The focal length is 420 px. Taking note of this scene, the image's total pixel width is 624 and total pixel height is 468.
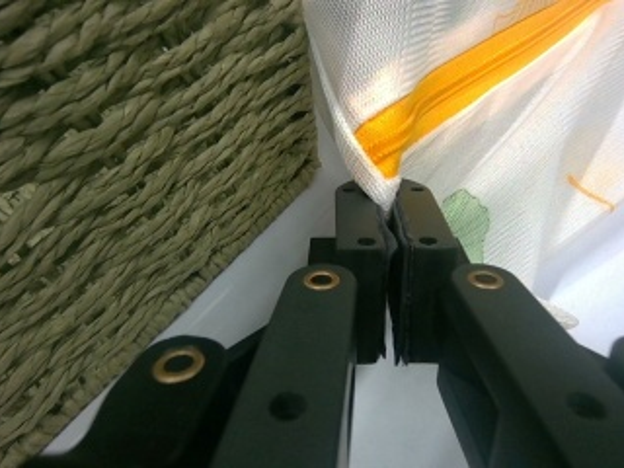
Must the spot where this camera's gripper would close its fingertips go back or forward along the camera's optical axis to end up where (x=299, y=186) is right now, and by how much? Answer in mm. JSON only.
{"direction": "forward", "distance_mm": 47}

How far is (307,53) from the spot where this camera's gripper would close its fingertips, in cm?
5.0

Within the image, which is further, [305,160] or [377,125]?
[305,160]

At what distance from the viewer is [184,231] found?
119 mm

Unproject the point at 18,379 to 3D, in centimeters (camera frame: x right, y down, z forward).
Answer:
(-6.6, 3.3, 10.2)

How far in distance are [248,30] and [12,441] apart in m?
0.115

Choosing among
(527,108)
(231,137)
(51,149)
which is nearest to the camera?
(51,149)

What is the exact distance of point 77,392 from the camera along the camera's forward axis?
122 millimetres

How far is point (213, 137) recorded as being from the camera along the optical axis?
0.368 ft

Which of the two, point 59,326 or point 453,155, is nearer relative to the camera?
point 59,326

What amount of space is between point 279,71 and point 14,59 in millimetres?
63

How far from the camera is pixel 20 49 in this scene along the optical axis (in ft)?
0.222

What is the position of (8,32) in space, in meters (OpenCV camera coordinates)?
(-0.044, -0.029, 0.066)

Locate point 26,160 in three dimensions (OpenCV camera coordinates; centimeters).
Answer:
(-4.9, -1.3, 7.8)

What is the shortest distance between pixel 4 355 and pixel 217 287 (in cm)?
5.9

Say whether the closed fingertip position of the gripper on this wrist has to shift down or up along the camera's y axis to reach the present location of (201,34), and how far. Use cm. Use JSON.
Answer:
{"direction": "up", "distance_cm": 3.7}

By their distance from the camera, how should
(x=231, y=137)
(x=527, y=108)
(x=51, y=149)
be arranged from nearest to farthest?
1. (x=51, y=149)
2. (x=231, y=137)
3. (x=527, y=108)

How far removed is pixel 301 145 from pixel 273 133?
0.014 metres

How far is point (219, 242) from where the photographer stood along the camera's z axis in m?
0.137

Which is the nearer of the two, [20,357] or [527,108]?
[20,357]

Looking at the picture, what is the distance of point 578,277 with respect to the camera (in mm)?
138

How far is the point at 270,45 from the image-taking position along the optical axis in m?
0.110

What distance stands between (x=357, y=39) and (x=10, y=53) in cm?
6.7

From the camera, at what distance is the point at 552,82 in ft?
0.551

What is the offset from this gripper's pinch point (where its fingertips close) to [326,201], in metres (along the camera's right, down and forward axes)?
(-0.009, -0.007, 0.052)

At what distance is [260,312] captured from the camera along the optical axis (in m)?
0.139

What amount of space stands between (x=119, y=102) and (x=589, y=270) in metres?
0.149
